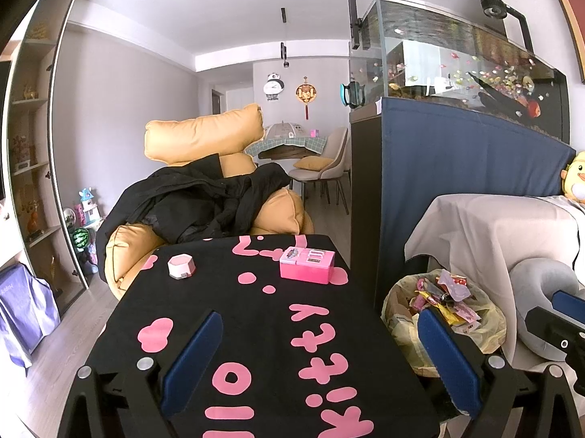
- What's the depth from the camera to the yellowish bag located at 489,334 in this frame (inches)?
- Maybe 13.5 in.
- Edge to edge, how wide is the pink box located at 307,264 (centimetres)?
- roughly 7.3 cm
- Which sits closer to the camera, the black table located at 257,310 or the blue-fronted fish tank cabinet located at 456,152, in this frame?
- The black table, it seems.
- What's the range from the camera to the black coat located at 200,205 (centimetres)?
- About 78.2 cm from the camera.
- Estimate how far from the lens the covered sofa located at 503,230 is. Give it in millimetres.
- The covered sofa located at 503,230 sits about 420 mm away.
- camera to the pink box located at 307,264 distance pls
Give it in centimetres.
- About 50.6 cm.
